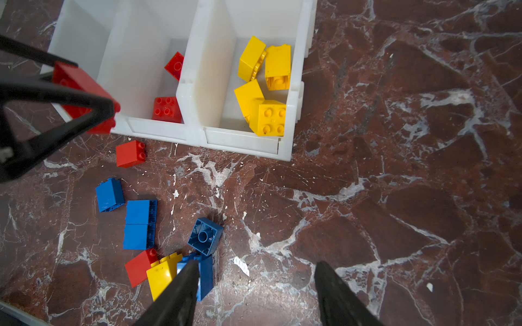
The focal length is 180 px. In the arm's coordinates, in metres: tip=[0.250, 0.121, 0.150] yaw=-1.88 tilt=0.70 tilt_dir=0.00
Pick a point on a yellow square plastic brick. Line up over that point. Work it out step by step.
Yellow square plastic brick: pixel (254, 53)
Where the gripper would land: (281, 228)
Error right in the image ≈ -0.020 m
Error up in the image ≈ 0.194 m
Image right, in the arm's axes = (cos(yaw), sin(yaw)) = (cos(-1.88), sin(-1.88)) = (-0.304, -0.953)
Image up, in the arm's axes = (-sin(yaw), cos(yaw)) = (0.953, -0.304)
Move = error right × image right + error up × image up = -0.020 × (-0.304, -0.953) + 0.194 × (0.953, -0.304) = (0.191, -0.040) m
Goal = tip + move = (0.250, 0.121) + (0.191, -0.040) = (0.441, 0.081) m
Distance to move = √(0.191² + (-0.040)²) = 0.195 m
Lined up to begin with (within 0.02 m)? 0.195 ≥ 0.02, so no
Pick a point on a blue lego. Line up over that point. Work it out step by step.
Blue lego: pixel (109, 193)
Where the gripper would land: (281, 228)
Error right in the image ≈ -0.257 m
Error up in the image ≈ 0.045 m
Image right, in the arm's axes = (cos(yaw), sin(yaw)) = (cos(-1.88), sin(-1.88)) = (-0.304, -0.953)
Image up, in the arm's axes = (-sin(yaw), cos(yaw)) = (0.953, -0.304)
Move = error right × image right + error up × image up = -0.257 × (-0.304, -0.953) + 0.045 × (0.953, -0.304) = (0.121, 0.231) m
Goal = tip + move = (0.250, 0.121) + (0.121, 0.231) = (0.371, 0.352) m
Distance to move = √(0.121² + 0.231²) = 0.261 m
Lined up to begin with (within 0.02 m)? 0.261 ≥ 0.02, so no
